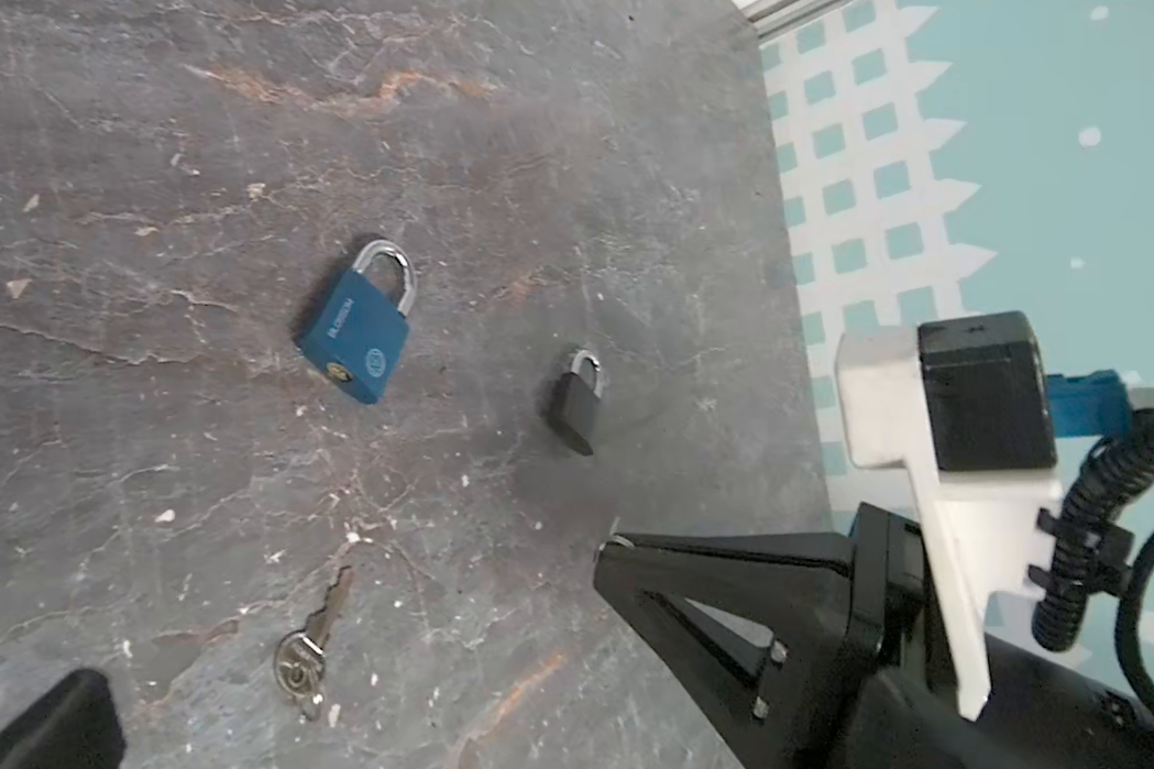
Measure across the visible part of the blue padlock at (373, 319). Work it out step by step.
Real span ≈ 3.6 cm
Edges: (329, 293), (405, 339)
Span in pixels = √((405 - 329)² + (339 - 293)²) = 89 px
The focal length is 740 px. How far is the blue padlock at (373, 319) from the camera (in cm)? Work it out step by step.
Depth = focal length · real span / span in pixels = 740 · 3.6 / 89 = 29.9 cm
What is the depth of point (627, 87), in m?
0.53
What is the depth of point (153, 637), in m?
0.22
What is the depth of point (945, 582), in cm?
19.0
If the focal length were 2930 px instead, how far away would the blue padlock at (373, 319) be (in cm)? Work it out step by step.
Depth = focal length · real span / span in pixels = 2930 · 3.6 / 89 = 118.5 cm
